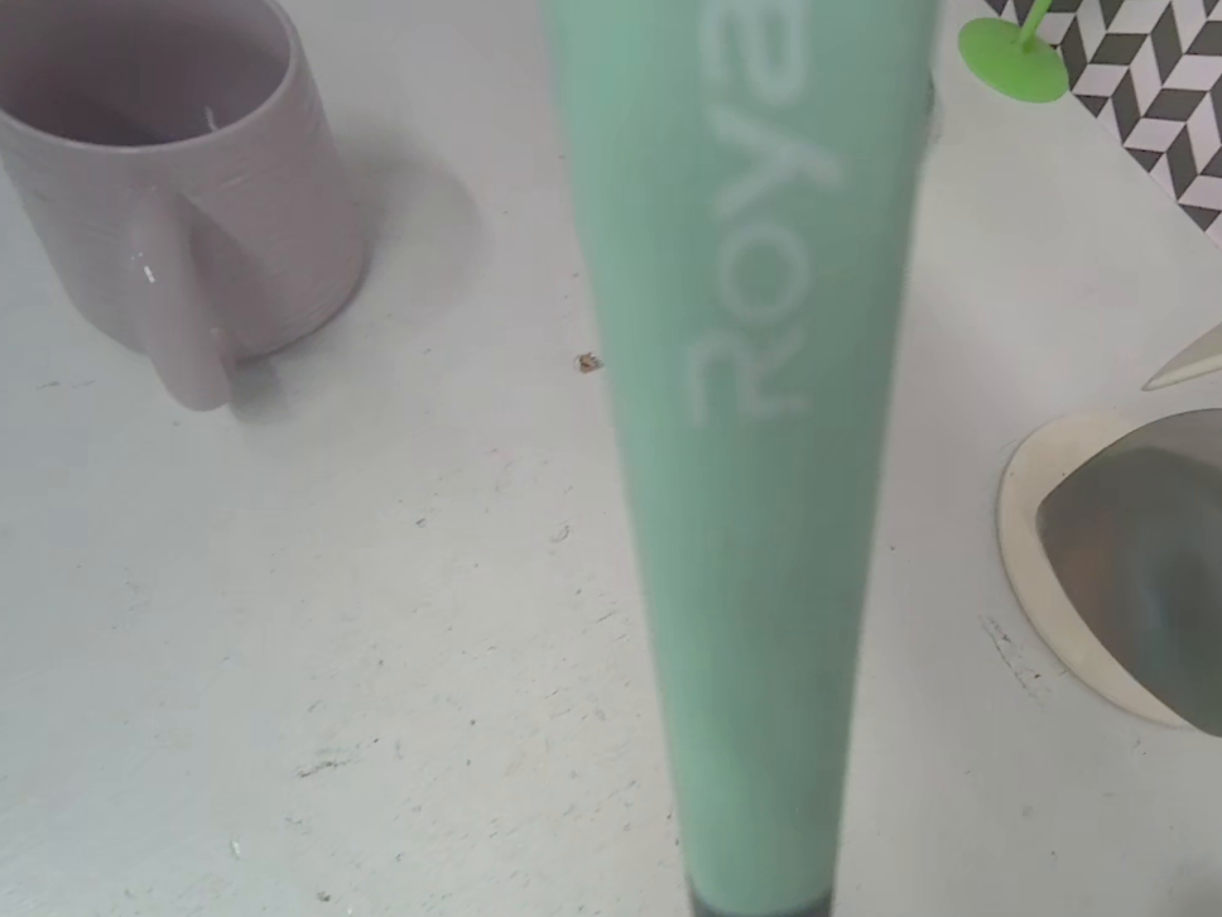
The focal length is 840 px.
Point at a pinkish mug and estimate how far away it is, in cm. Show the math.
Position in the image: (187, 212)
Opposite edges: (37, 231), (318, 92)
Size in the image = sqrt((318 - 37)^2 + (231 - 92)^2) = 313 px
Physical size ≈ 9.9 cm
Distance from the camera = focal length * physical size / size in the image = 840 * 9.9 / 313 = 26.6 cm
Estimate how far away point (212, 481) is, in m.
0.300
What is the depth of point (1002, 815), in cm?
31.0
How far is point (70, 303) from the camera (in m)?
0.321
